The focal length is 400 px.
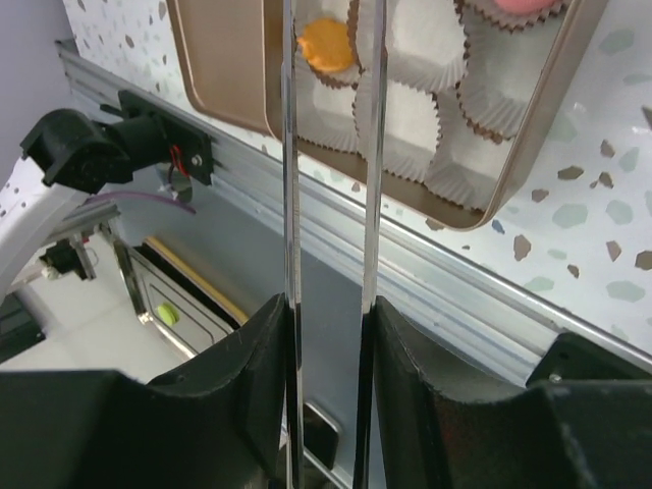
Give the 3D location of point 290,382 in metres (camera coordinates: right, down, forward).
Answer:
(-0.014, 0.042, 0.126)

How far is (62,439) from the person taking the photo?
0.031m

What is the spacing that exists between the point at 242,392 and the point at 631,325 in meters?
0.282

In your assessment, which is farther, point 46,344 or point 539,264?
point 46,344

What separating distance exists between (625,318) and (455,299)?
0.120 metres

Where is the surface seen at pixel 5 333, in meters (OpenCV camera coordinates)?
(-2.069, 0.522, 2.494)

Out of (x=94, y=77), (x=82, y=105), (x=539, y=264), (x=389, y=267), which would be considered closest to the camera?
(x=539, y=264)

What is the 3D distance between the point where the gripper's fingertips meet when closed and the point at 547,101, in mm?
147

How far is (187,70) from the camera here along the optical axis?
43.6cm

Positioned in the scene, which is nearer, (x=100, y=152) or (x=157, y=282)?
(x=100, y=152)

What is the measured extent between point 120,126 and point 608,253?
51.1cm

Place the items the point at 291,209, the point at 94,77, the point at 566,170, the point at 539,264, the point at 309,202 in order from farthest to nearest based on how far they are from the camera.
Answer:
the point at 94,77 → the point at 309,202 → the point at 539,264 → the point at 566,170 → the point at 291,209

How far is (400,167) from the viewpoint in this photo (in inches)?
11.51

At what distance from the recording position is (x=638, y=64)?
19.6 centimetres

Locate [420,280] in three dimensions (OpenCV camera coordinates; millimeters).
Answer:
(77, 27, 357)

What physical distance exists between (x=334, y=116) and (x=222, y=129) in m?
0.187

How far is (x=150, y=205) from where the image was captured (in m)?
0.691

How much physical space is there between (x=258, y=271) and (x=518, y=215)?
356mm

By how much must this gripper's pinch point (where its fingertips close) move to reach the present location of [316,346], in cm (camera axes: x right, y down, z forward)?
(-2.2, 10.9, 38.0)

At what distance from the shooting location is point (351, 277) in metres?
0.417

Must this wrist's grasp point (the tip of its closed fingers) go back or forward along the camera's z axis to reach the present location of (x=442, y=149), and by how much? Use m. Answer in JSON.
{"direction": "forward", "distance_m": 0.110}

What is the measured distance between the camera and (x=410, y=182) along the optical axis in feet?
0.932

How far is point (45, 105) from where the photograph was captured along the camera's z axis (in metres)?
0.663

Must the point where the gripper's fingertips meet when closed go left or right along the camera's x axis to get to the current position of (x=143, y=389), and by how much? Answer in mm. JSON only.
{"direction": "left", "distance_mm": 17}

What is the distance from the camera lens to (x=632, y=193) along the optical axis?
0.222 meters

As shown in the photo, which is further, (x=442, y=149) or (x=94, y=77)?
(x=94, y=77)

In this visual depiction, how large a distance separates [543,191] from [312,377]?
0.430 meters
